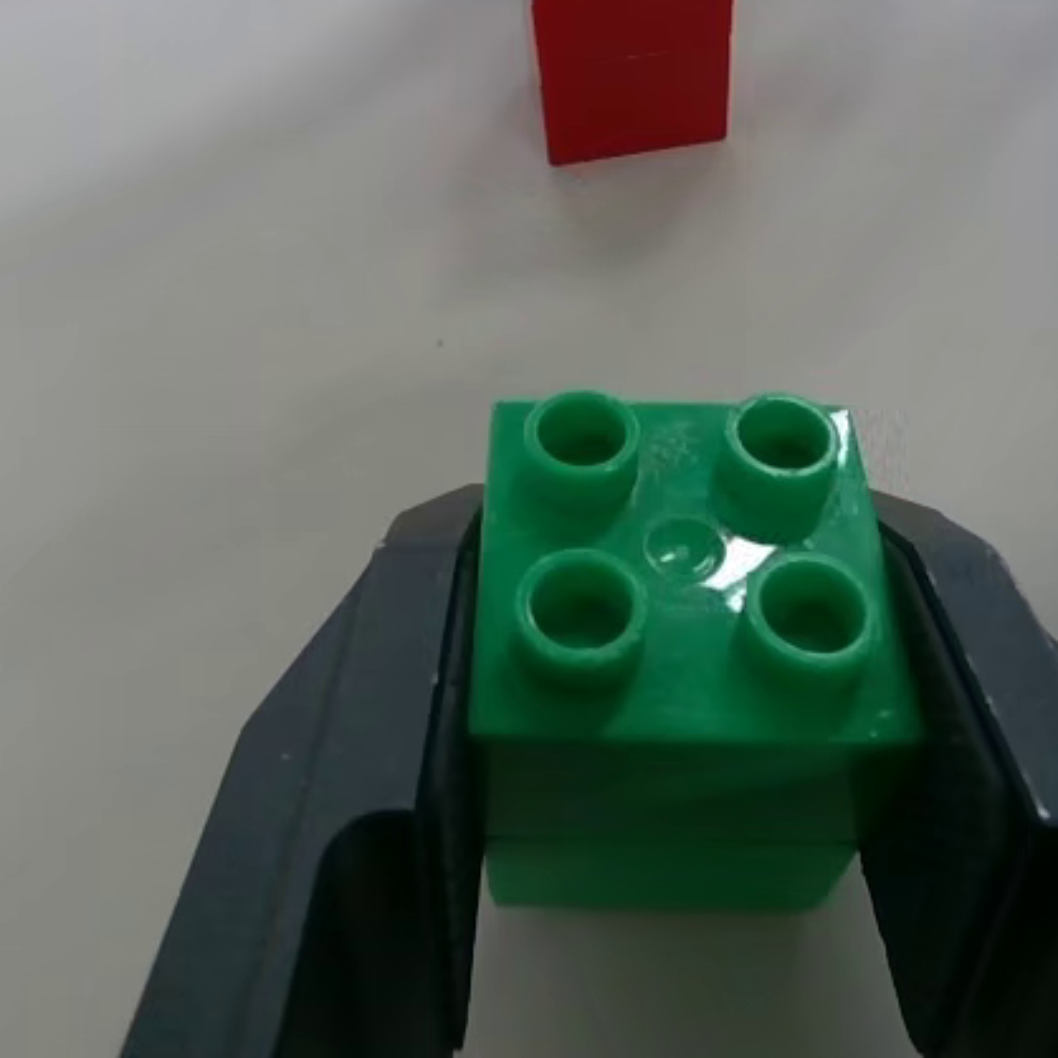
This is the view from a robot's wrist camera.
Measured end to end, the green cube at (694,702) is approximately 4.2 centimeters.
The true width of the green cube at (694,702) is 3.0 centimeters.
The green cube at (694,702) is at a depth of 6.7 centimeters.
